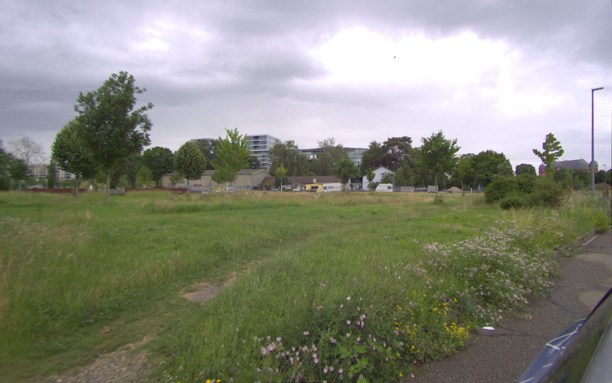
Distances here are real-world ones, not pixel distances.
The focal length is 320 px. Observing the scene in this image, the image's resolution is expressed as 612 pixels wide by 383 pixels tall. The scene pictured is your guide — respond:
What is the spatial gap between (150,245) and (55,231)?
183cm

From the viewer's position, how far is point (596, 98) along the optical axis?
22004mm

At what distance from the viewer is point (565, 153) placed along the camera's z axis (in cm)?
2440

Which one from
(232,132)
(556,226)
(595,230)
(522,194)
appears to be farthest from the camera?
(232,132)

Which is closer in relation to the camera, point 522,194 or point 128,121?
point 522,194

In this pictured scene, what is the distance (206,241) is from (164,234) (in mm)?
1677

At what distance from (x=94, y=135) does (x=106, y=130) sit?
1275 mm

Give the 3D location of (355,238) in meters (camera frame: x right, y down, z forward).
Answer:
(1.35, 1.24, 8.02)

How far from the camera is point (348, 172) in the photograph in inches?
1959

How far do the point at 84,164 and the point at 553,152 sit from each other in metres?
43.8

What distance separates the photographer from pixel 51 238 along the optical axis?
579 cm

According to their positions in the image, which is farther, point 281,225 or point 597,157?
point 597,157

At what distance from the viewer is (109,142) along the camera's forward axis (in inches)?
832

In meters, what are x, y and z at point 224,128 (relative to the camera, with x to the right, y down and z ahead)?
(-7.71, -5.63, 31.45)

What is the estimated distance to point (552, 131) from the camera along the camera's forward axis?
24641 millimetres

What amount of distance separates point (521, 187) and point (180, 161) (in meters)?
38.9

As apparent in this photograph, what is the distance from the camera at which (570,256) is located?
23.0 ft

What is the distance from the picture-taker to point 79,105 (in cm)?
2080

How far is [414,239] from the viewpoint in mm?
7479

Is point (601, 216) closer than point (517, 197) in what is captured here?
Yes

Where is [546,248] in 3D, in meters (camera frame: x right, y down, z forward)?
(4.89, 1.17, 6.32)

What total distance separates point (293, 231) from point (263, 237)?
1491 millimetres

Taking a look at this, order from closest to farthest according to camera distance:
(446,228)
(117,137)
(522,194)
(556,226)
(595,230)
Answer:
(556,226)
(446,228)
(595,230)
(522,194)
(117,137)
